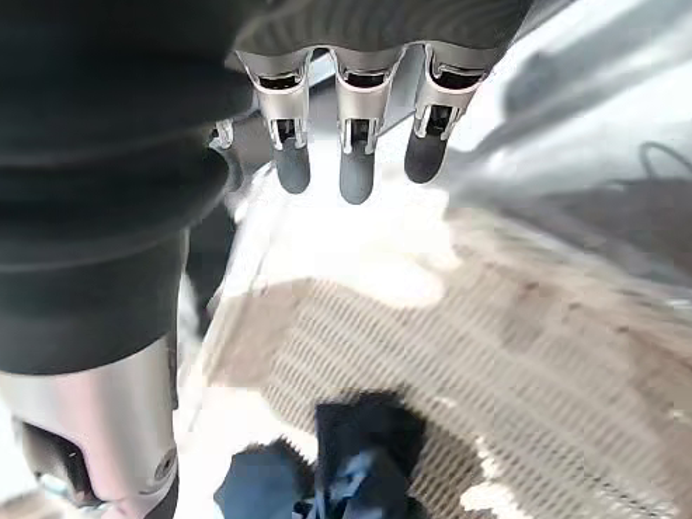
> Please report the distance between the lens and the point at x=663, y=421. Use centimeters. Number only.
29.9
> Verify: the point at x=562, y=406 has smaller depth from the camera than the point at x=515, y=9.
No.
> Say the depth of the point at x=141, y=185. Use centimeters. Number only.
5.9
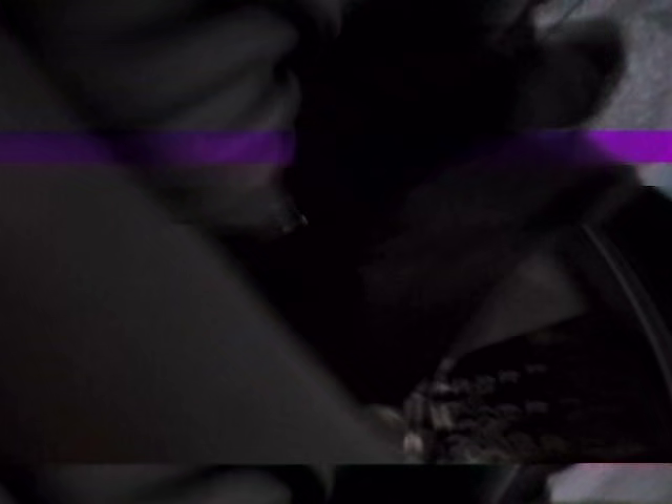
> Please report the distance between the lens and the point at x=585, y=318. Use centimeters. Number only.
10.7
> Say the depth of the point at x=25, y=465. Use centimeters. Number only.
7.7
